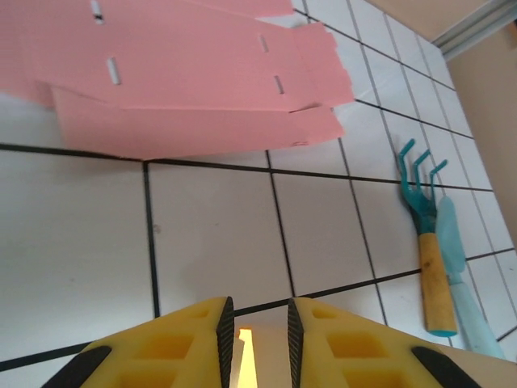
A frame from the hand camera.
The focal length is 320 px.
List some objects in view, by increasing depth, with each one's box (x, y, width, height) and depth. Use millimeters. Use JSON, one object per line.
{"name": "pink cardboard sheet", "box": [53, 88, 290, 71], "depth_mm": 170}
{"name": "pink cardboard sheet", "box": [17, 0, 335, 112], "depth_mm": 222}
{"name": "teal hand rake", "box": [398, 139, 59, 198], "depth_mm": 307}
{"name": "light blue garden trowel", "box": [435, 196, 71, 163], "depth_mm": 327}

